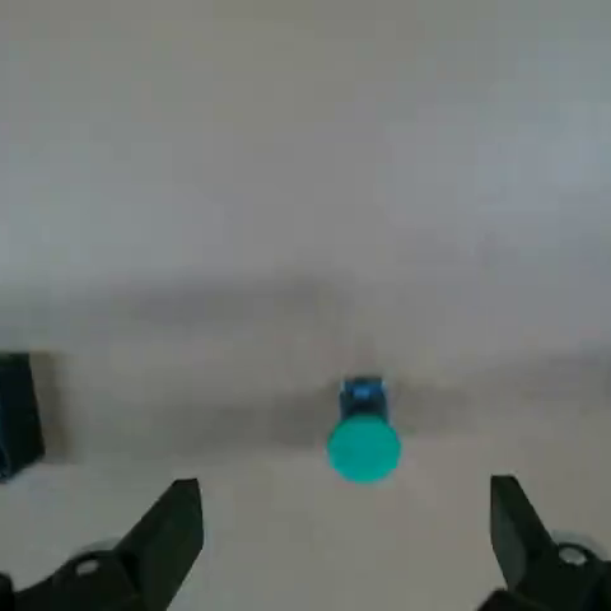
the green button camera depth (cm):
26
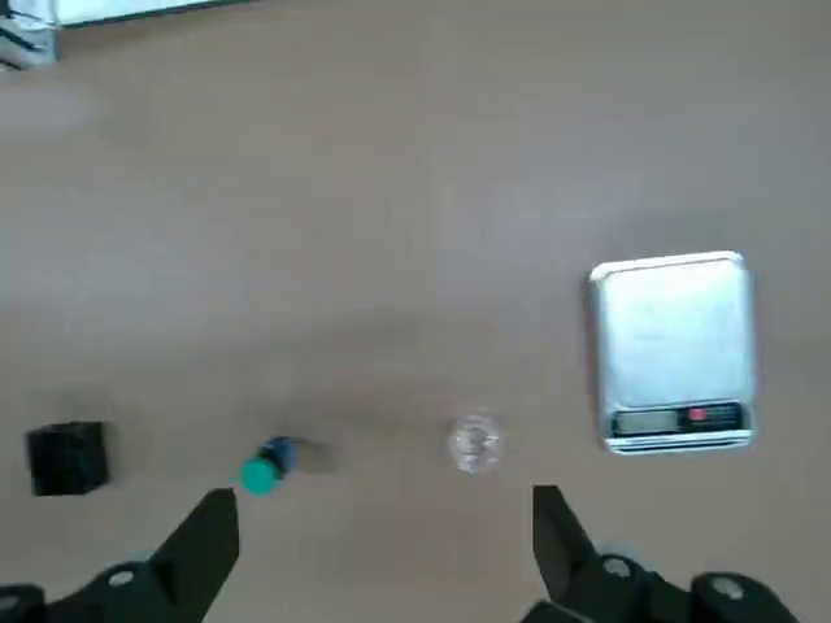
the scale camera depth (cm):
50
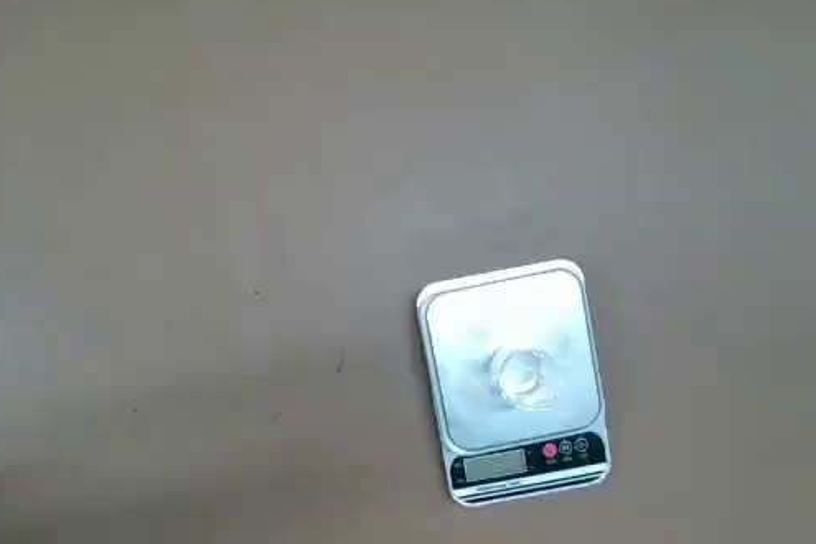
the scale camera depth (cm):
55
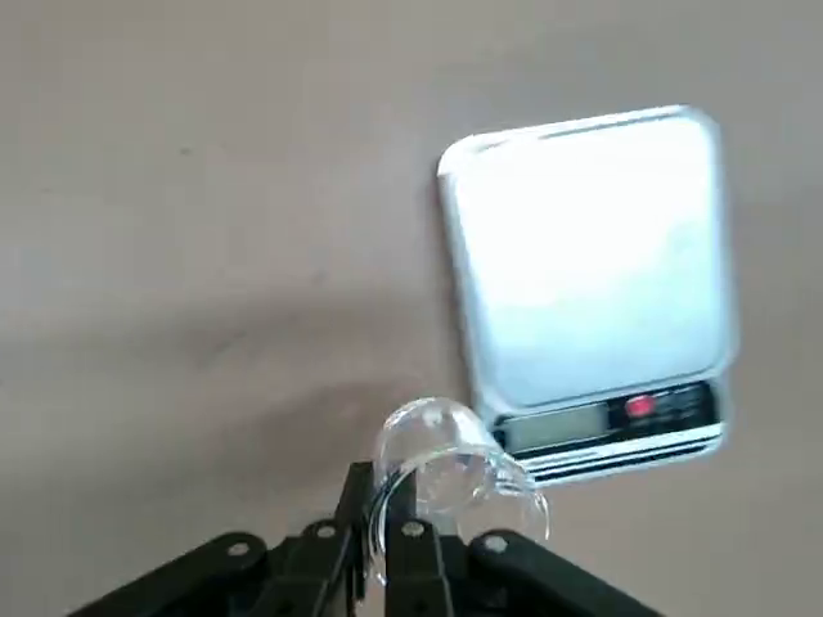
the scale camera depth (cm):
26
